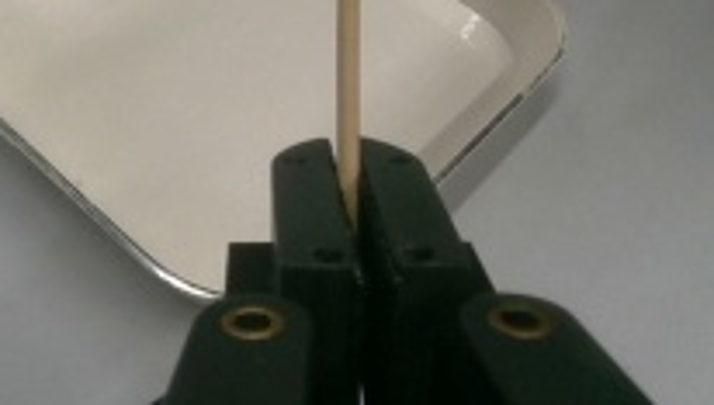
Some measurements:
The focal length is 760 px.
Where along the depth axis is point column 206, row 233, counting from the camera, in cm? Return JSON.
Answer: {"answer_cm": 17.2}
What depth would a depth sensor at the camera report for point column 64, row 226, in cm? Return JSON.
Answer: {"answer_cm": 16.5}
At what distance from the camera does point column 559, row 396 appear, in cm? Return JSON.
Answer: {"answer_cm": 6.4}
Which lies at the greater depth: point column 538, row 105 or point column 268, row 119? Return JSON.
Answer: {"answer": "point column 538, row 105"}
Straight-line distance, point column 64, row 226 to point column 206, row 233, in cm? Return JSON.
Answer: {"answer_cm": 3.2}
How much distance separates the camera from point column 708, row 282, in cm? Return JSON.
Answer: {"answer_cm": 20.4}
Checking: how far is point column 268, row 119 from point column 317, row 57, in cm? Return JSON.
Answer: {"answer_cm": 2.8}
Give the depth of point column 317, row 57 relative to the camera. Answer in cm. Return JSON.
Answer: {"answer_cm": 21.3}
